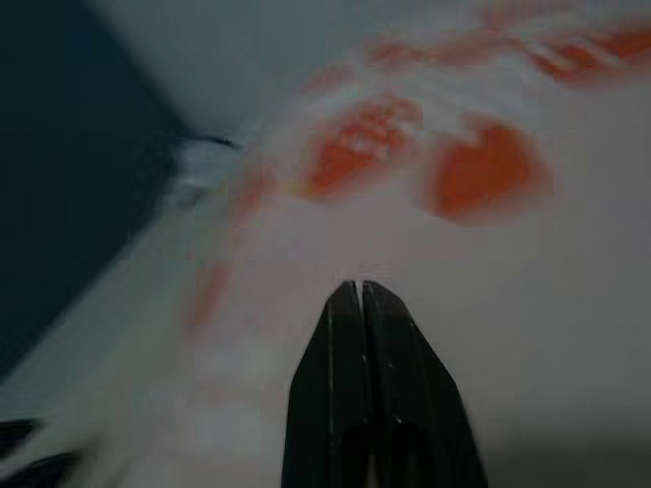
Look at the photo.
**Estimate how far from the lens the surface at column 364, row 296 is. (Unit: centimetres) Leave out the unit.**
9

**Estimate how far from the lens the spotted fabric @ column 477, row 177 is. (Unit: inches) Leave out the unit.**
5

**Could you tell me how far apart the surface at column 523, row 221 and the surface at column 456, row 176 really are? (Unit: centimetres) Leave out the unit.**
3

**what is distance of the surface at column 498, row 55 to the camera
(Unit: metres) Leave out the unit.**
0.19

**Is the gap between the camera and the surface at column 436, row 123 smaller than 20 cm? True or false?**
True

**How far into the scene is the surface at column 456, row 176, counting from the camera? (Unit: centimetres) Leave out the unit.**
14

